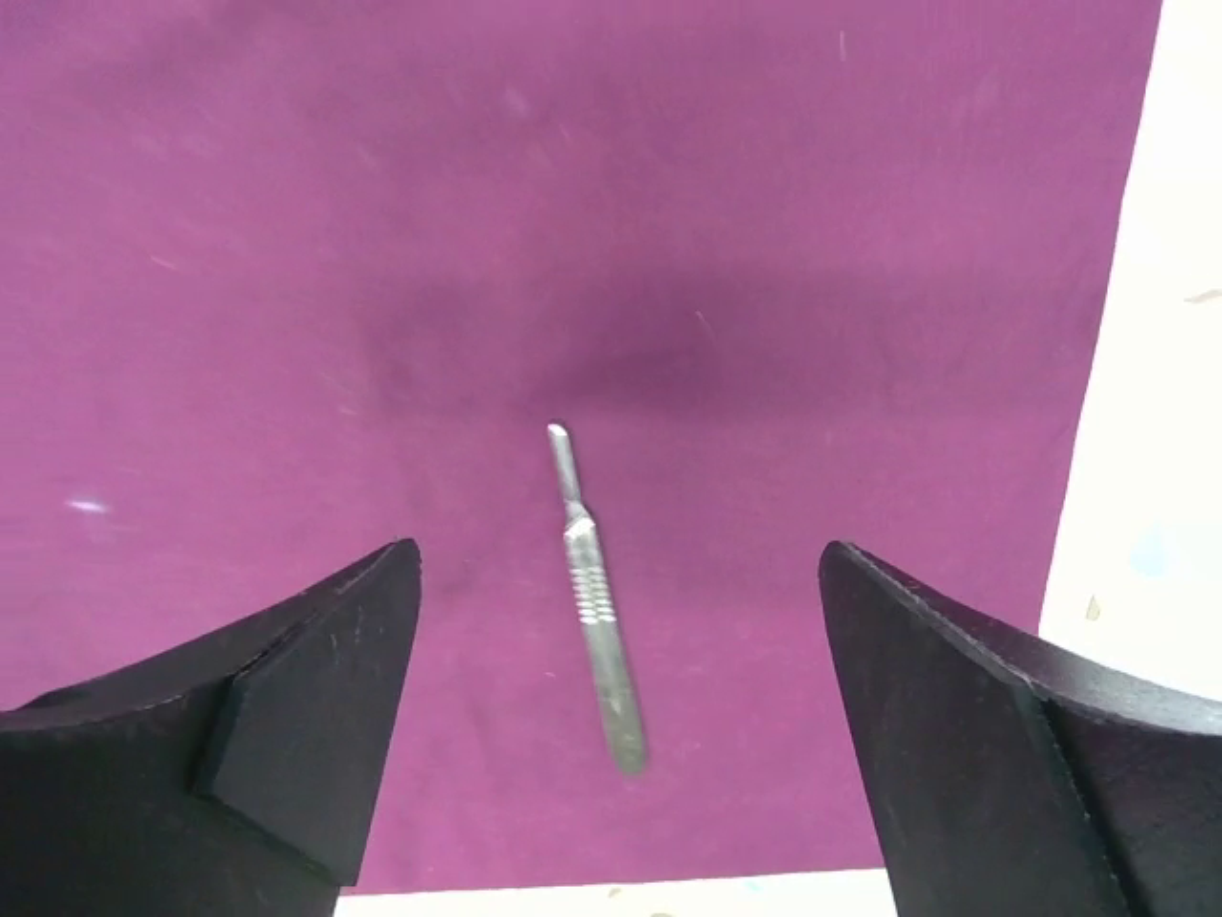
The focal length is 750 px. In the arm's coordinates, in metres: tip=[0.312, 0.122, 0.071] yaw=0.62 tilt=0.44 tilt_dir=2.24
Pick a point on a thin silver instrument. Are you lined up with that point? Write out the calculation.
Thin silver instrument: at (596, 610)
Where the gripper would land: (626, 446)
Gap right in the image: about -0.009 m
Gap up in the image: about -0.055 m
Image right, in the arm's axes = (cos(yaw), sin(yaw)) = (cos(0.62), sin(0.62)) = (0.814, 0.581)
Image up, in the arm's axes = (-sin(yaw), cos(yaw)) = (-0.581, 0.814)
Move = gap right * image right + gap up * image up = -0.009 * (0.814, 0.581) + (-0.055) * (-0.581, 0.814) = (0.025, -0.050) m
New position = tip + move = (0.312, 0.122) + (0.025, -0.050) = (0.337, 0.072) m
Length of the move = sqrt(0.025^2 + (-0.050)^2) = 0.056 m
Lined up (within 0.02 m)? 0.056 >= 0.02, so no
